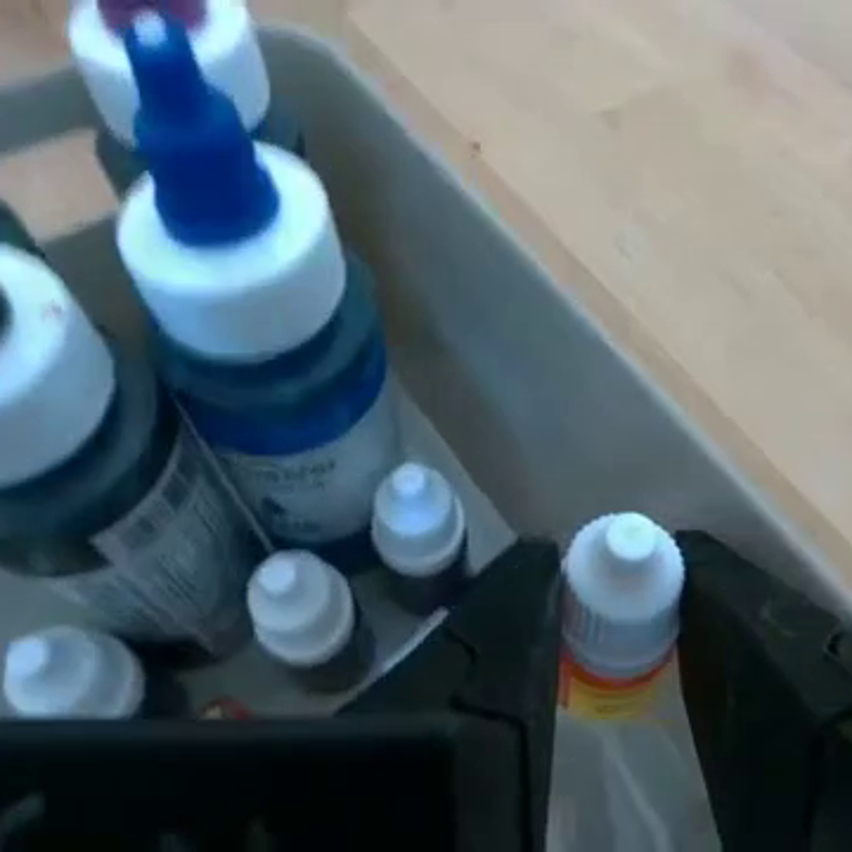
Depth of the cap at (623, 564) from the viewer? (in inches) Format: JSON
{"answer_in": 3}
